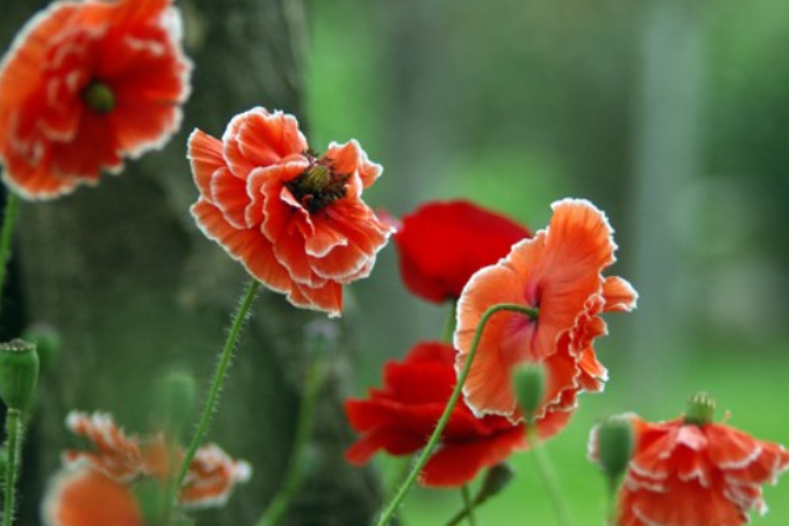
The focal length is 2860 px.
Between the green seed pod near (614, 445) and the red poppy flower near (421, 413), the nearer to the camera turns out to be the green seed pod.
Relative to the camera, pixel (33, 42) sits at a depth of 952 mm.
The straight-line distance between the red poppy flower near (421, 413) and the green seed pod near (614, 445) is 142 mm.
The camera's distance to pixel (87, 26) comes out to 954 mm.
From where the picture was taken, pixel (333, 293) is about 896 mm away.
The camera sees pixel (480, 297) at a depth of 908 mm.
